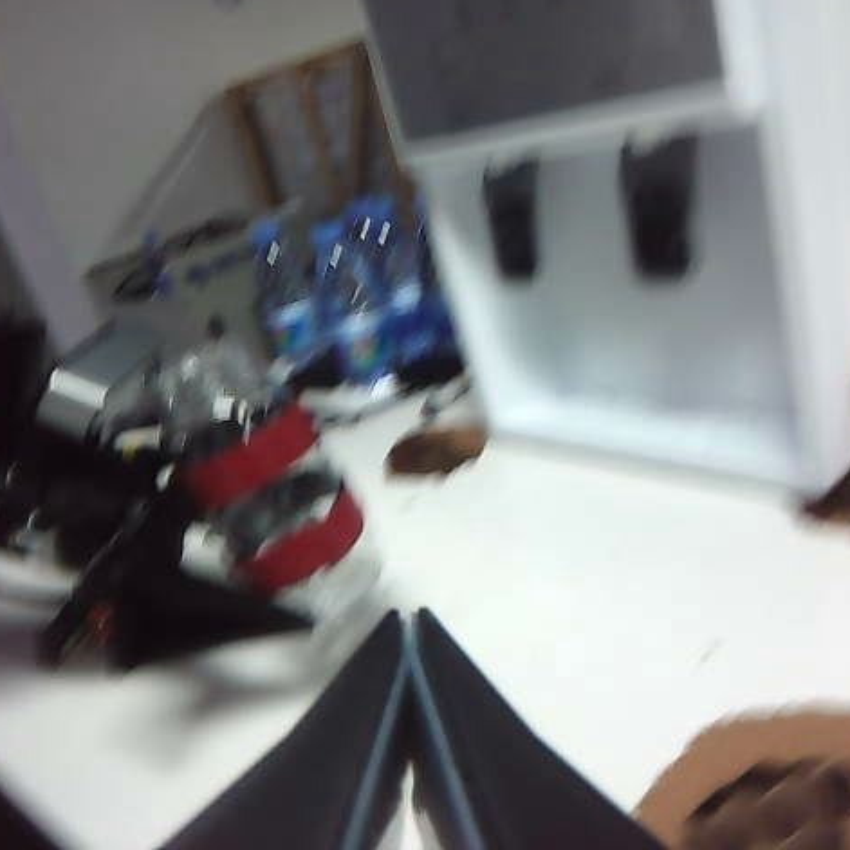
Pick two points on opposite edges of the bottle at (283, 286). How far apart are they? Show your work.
Actual span ≈ 15.3 cm
Opposite edges: (276, 219), (292, 359)
Apparent span = √((292 − 276)² + (359 − 219)²) = 141 px
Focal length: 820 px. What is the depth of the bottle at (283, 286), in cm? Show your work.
Depth = focal length × actual span ÷ apparent span = 820 × 15.3 ÷ 141 = 89.0 cm
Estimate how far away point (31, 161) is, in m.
2.09
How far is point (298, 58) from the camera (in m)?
2.31
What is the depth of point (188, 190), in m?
2.37
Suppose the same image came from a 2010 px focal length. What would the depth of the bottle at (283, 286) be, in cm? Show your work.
Depth = focal length × actual span ÷ apparent span = 2010 × 15.3 ÷ 141 = 218.1 cm
